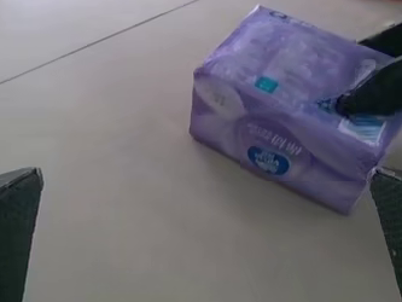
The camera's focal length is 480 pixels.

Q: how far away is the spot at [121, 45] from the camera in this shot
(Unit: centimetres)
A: Roughly 38.6 centimetres
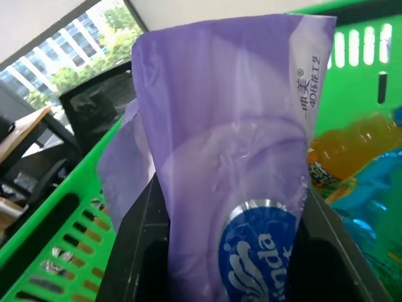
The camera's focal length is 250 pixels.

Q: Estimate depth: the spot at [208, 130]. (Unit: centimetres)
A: Roughly 6.4 centimetres
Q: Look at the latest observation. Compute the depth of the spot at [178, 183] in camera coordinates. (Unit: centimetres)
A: Roughly 6.2 centimetres
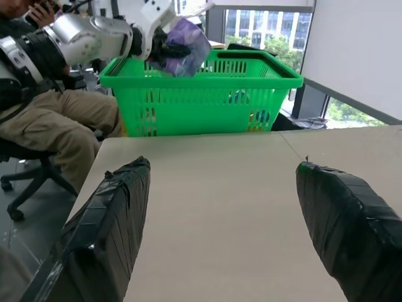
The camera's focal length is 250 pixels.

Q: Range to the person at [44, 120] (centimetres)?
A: Roughly 91.2 centimetres
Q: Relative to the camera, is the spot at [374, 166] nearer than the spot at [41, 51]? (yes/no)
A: No
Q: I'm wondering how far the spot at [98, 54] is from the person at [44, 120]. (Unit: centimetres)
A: Roughly 70.3 centimetres
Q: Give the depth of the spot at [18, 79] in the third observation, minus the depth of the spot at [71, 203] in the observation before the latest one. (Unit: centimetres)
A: 5.3 centimetres
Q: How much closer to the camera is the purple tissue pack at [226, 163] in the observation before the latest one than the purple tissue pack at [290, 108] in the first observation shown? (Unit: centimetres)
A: 21.1 centimetres
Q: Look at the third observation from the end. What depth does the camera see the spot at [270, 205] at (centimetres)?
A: Roughly 28.8 centimetres
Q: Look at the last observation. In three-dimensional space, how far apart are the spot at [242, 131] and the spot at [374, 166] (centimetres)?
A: Roughly 25.6 centimetres
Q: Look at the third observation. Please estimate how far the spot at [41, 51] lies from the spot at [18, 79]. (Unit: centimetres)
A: Roughly 4.5 centimetres
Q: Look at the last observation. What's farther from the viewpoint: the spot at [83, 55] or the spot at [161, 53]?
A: The spot at [161, 53]
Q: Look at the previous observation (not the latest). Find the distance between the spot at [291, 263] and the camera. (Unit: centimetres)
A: Roughly 6.3 centimetres
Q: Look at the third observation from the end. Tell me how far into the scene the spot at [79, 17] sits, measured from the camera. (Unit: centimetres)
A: Roughly 41.0 centimetres
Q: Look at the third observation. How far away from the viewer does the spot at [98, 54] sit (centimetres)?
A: Roughly 35.4 centimetres
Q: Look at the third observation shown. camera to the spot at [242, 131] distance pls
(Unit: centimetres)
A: Roughly 55.8 centimetres
